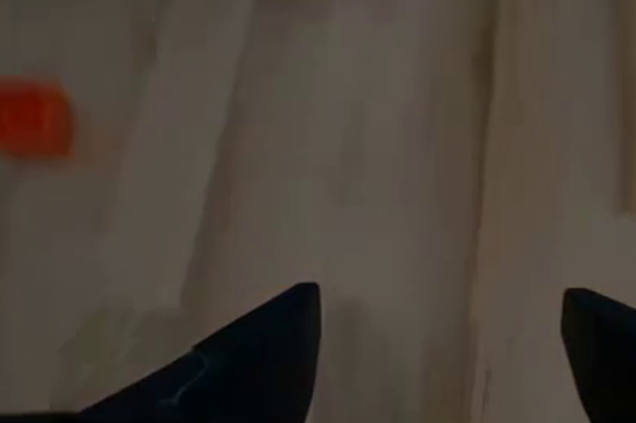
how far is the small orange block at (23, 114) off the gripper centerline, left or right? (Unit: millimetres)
About 193 mm to the left.
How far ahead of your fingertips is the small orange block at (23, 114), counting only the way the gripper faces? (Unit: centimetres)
16.3 cm or so.
